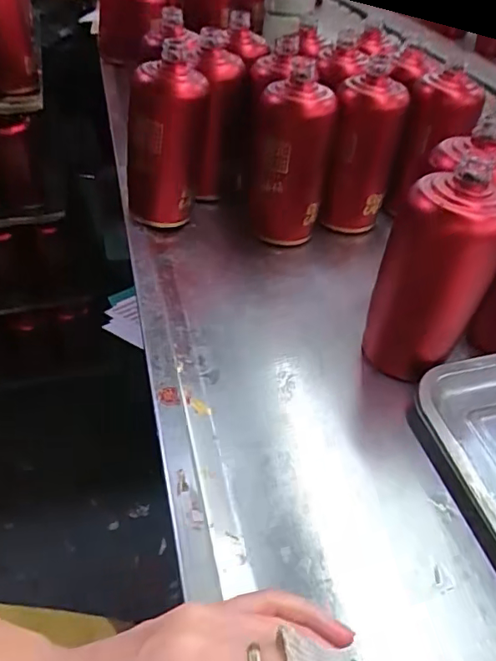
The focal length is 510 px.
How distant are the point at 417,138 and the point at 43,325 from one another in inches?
34.10

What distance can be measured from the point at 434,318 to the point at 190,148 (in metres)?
0.358

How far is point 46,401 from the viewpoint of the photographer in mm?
1158

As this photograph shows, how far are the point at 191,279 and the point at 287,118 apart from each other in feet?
0.649

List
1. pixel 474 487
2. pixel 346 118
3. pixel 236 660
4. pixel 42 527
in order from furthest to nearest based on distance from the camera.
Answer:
1. pixel 42 527
2. pixel 346 118
3. pixel 474 487
4. pixel 236 660

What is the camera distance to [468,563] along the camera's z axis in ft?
1.117

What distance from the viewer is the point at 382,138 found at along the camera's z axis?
585mm

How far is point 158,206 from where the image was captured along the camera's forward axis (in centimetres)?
66.8

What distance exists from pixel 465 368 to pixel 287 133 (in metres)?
0.308

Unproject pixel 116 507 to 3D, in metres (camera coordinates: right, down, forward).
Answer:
(-0.271, 0.363, 1.047)

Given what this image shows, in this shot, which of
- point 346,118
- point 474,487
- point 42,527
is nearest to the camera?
point 474,487

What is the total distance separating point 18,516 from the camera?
99.8 centimetres

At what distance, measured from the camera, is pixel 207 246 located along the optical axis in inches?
23.97

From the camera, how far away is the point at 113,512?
104.1cm

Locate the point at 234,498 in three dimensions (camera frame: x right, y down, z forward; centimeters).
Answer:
(-1.0, 12.0, 36.2)

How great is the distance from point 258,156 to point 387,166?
159 millimetres

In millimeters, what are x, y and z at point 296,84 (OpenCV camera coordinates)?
(51, -259, 536)

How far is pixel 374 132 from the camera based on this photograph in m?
0.574

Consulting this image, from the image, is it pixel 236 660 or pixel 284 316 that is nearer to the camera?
pixel 236 660

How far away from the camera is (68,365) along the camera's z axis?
3.903ft

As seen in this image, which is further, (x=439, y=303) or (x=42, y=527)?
(x=42, y=527)

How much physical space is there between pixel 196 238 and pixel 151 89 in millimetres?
168

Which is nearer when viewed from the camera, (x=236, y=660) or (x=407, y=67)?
(x=236, y=660)
